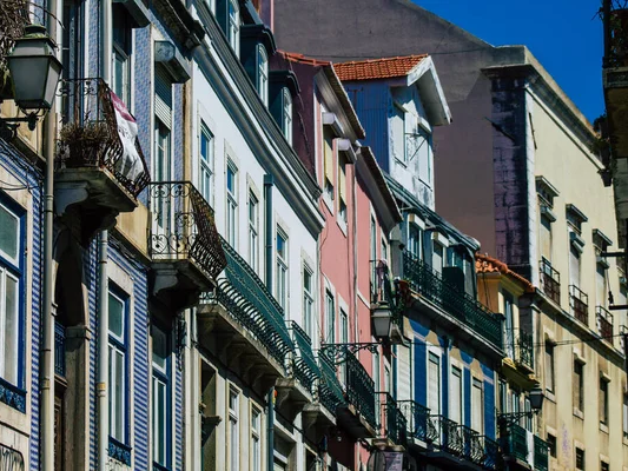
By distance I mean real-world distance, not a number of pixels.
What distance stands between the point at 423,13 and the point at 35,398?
1502 inches

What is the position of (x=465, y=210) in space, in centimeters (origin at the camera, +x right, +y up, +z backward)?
(421, 70, -5622)

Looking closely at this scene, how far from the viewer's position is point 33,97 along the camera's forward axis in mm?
14865

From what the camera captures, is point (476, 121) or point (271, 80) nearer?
point (271, 80)

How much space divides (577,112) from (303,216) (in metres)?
28.4

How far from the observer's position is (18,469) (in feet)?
58.0

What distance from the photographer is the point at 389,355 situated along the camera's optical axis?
44.6 m

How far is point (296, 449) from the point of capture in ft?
107

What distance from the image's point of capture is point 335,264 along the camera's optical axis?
126 feet

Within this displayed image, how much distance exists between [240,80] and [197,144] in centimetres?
313

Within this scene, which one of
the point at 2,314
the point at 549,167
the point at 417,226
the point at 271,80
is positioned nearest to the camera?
the point at 2,314

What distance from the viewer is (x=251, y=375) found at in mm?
28890

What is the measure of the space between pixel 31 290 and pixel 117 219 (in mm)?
3348

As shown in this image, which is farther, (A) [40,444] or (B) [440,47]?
(B) [440,47]

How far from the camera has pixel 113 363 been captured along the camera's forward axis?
69.6 feet

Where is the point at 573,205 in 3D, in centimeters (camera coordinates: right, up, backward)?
(770, 89, -6023)

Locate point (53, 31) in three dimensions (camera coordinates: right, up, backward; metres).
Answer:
(-2.45, 1.92, -19.09)

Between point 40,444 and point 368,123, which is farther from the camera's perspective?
point 368,123

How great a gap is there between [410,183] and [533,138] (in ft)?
26.0

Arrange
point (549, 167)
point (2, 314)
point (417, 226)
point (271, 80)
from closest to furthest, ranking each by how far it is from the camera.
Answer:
1. point (2, 314)
2. point (271, 80)
3. point (417, 226)
4. point (549, 167)

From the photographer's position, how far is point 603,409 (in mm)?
61351

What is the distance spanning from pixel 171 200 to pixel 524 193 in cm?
3298

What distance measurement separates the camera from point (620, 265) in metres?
63.2
